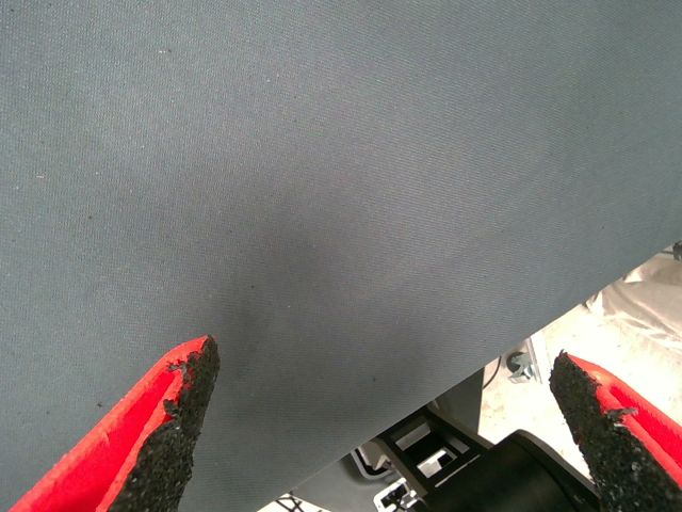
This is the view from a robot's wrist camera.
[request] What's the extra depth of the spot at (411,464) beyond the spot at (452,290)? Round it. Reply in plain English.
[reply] That's about 15 inches.
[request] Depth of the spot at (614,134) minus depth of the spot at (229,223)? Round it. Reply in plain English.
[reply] The gap is 2 inches.
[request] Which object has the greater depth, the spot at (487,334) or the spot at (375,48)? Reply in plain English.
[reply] Looks like the spot at (487,334).
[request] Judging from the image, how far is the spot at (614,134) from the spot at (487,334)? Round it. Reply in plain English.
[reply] The distance is about 5 inches.
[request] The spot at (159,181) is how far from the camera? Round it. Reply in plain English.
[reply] It's 6 inches away.
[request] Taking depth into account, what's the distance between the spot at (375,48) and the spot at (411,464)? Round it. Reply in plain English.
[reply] Approximately 22 inches.
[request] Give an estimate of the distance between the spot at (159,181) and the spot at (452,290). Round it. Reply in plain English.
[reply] They're about 5 inches apart.
